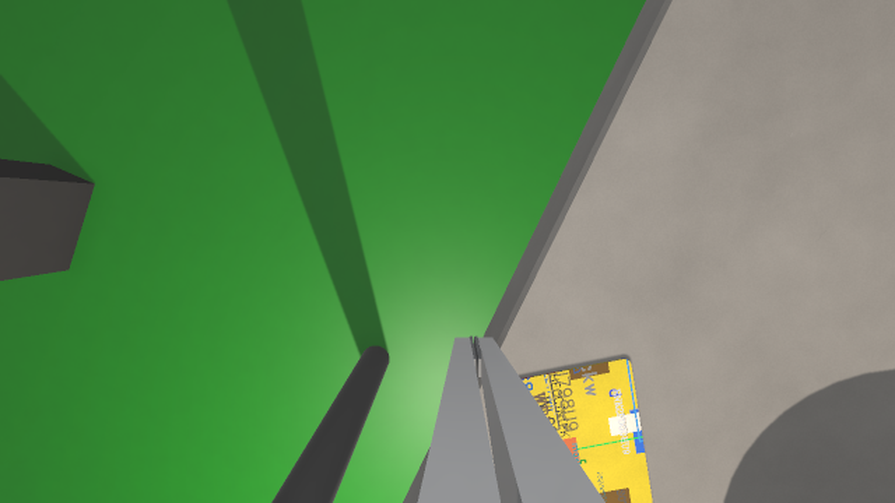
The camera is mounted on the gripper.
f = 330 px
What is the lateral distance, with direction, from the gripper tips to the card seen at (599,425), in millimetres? 57 millimetres right
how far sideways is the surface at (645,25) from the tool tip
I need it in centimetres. 7.2 centimetres right
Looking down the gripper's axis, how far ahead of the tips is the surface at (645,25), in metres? about 0.013 metres
